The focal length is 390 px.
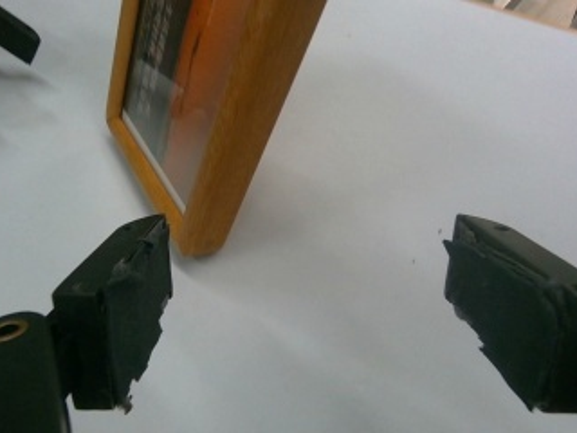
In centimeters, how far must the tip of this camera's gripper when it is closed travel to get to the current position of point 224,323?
7.6

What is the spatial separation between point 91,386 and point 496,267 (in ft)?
0.270

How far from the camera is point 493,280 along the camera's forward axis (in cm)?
8.4

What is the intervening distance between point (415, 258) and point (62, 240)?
177 millimetres

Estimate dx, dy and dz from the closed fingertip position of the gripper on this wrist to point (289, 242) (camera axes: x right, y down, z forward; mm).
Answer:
(-5, 5, 84)

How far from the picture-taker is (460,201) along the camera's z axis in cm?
21.8

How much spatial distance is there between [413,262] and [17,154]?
23.7 centimetres

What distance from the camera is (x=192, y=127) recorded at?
0.169 metres

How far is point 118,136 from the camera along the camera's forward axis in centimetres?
22.1

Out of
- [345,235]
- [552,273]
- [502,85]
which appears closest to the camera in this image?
[552,273]

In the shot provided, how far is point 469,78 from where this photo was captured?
297 millimetres

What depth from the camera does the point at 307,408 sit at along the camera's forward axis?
0.151 metres

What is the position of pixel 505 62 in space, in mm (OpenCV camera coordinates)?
(171, -122, 314)

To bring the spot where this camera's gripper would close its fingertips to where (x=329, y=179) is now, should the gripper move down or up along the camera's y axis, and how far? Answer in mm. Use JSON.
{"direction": "up", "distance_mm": 30}

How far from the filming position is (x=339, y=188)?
22.1 cm

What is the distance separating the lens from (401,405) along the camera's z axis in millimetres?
153

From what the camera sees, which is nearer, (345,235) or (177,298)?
(177,298)

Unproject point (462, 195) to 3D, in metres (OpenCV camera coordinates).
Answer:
(0.097, -0.011, 0.221)

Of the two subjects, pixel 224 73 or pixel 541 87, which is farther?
pixel 541 87

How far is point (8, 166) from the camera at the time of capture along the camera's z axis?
0.734 ft

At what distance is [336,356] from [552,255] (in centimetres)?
10.3

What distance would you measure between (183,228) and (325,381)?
0.089m

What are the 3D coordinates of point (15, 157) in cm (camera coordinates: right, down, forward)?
(-16.4, -3.5, 22.8)

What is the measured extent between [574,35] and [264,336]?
14.87 inches

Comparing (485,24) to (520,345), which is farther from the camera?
(485,24)

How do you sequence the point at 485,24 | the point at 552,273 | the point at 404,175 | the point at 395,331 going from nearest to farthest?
the point at 552,273
the point at 395,331
the point at 404,175
the point at 485,24

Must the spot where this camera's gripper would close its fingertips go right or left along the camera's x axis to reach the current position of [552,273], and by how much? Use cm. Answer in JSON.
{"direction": "right", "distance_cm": 4.3}
